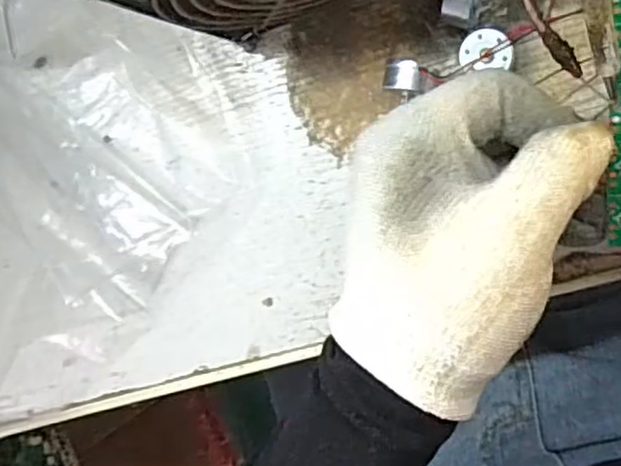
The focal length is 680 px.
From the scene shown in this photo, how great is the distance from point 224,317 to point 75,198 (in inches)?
3.71

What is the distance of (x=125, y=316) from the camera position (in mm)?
358

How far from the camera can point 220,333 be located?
345 mm

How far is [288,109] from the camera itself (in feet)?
1.06

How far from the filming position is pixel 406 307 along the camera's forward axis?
202 millimetres

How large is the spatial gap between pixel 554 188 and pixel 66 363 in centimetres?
27.3

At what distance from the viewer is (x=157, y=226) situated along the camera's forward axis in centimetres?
33.0

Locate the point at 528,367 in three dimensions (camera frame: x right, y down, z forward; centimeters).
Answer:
(14.1, 8.6, 42.6)

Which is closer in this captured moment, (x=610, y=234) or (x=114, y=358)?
(x=610, y=234)

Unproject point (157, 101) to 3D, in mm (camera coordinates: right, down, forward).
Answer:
(-71, -65, 343)

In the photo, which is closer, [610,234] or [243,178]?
[610,234]

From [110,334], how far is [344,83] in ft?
0.55

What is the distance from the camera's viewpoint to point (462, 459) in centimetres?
41.3

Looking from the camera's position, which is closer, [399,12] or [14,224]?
[399,12]

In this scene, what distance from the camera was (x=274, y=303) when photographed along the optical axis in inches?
13.18

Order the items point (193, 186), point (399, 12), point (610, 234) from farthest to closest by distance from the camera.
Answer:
1. point (193, 186)
2. point (399, 12)
3. point (610, 234)

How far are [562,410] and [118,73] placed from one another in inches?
11.98

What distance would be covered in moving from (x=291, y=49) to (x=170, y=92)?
0.207ft

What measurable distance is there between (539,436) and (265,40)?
26.7 cm

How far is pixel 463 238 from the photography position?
19.3 centimetres

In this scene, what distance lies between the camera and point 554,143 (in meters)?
0.19

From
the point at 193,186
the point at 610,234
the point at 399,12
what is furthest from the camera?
the point at 193,186

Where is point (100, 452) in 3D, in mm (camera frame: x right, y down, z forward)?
(-158, 170, 603)
